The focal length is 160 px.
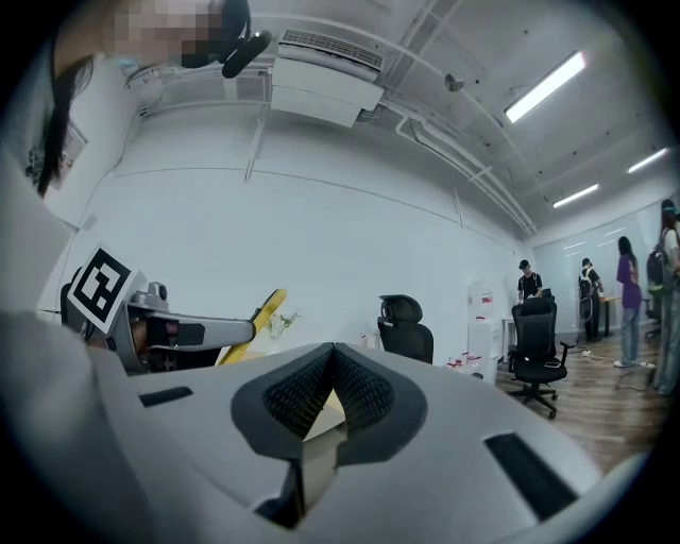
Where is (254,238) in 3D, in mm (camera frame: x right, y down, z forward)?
(-587, -186, 1046)

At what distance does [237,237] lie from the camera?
1.01 meters

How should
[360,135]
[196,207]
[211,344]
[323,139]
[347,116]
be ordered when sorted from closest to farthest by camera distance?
1. [211,344]
2. [196,207]
3. [347,116]
4. [323,139]
5. [360,135]

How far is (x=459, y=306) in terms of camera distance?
1547mm

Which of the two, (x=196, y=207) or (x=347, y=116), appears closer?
(x=196, y=207)

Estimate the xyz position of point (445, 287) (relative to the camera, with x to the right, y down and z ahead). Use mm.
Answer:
(1162, 242, 1521)

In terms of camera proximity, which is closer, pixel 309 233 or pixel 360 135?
pixel 309 233

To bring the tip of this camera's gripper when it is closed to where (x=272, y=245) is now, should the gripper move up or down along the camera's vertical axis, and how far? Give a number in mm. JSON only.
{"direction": "up", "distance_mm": 187}

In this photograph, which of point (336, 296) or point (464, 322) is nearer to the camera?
point (336, 296)

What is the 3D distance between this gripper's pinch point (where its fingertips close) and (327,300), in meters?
1.03

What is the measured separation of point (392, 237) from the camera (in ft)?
4.65

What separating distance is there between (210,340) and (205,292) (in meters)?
1.08

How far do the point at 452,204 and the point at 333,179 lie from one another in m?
1.77

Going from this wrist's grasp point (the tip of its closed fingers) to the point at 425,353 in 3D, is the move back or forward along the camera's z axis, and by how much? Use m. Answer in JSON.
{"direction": "forward", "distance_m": 0.559}

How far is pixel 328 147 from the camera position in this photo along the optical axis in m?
1.45

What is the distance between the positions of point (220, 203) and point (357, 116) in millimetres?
1571

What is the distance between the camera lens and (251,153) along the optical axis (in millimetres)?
1129

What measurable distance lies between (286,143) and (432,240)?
182.8cm

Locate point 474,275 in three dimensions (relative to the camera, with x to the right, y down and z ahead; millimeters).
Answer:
(1835, 145, 1760)

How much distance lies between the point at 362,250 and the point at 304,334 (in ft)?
2.55

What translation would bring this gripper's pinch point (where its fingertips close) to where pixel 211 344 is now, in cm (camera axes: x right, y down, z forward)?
(-10.8, 2.0, 0.8)

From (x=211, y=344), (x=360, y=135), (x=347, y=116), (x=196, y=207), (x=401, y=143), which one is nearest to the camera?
(x=211, y=344)

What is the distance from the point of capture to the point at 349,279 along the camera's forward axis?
1.20 m

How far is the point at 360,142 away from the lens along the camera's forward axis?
1.61 meters

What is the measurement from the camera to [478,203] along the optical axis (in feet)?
7.47

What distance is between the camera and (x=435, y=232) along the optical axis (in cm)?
164.1

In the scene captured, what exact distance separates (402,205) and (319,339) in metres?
1.49
